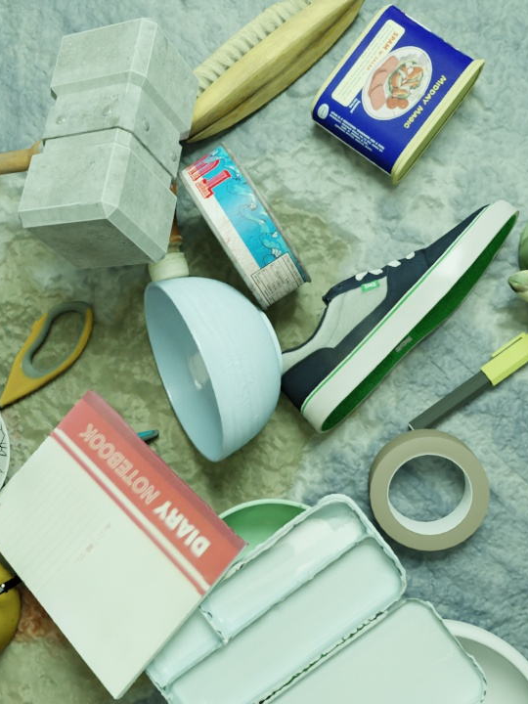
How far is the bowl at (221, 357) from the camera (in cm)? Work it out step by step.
Endpoints: (161, 279), (225, 458)
Real span ≈ 15.1 cm
Span in the image = sqrt((225 - 161)^2 + (458 - 279)^2) = 190 px
Focal length ≈ 900 px
Depth = focal length * real span / span in the image = 900 * 15.1 / 190 = 71.5 cm
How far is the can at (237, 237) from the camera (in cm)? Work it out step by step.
Endpoints: (201, 157), (287, 294)
Real span ≈ 12.9 cm
Span in the image = sqrt((287 - 201)^2 + (294 - 157)^2) = 162 px
Depth = focal length * real span / span in the image = 900 * 12.9 / 162 = 71.7 cm
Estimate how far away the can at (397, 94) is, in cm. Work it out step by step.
Endpoints: (438, 36), (352, 149)
Real span ≈ 11.6 cm
Span in the image = sqrt((438 - 352)^2 + (149 - 36)^2) = 142 px
Depth = focal length * real span / span in the image = 900 * 11.6 / 142 = 73.5 cm
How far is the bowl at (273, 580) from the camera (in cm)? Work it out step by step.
Endpoints: (200, 612), (347, 498)
Real span ≈ 15.0 cm
Span in the image = sqrt((347 - 200)^2 + (612 - 498)^2) = 186 px
Depth = focal length * real span / span in the image = 900 * 15.0 / 186 = 72.6 cm
